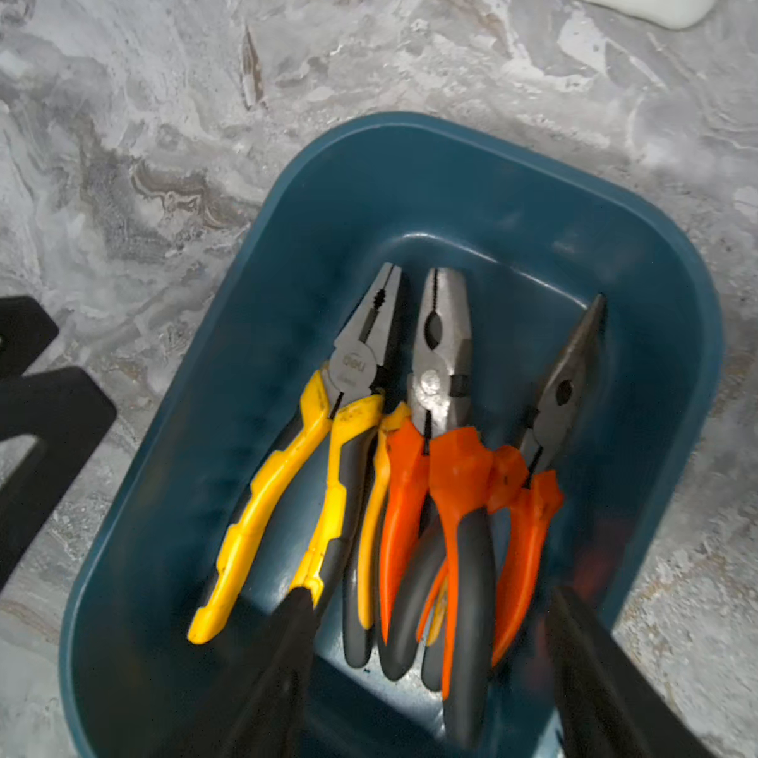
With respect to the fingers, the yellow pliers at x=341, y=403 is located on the left.
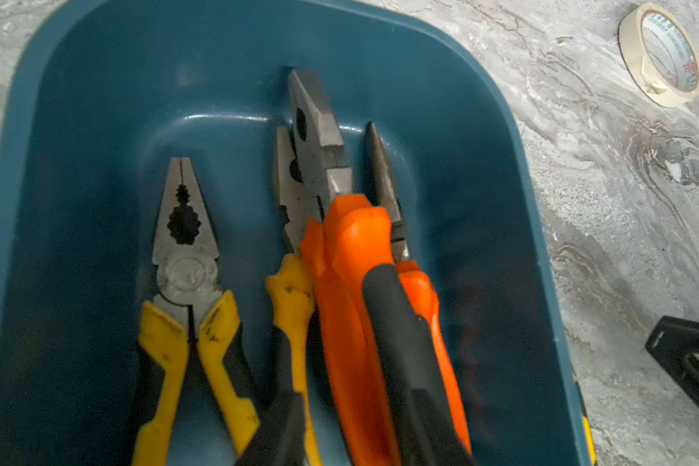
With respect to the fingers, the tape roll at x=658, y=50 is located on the right.
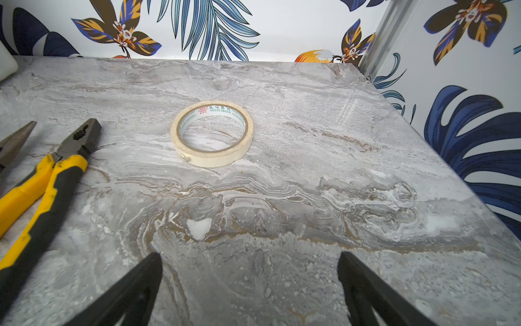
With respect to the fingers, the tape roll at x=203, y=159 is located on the left.
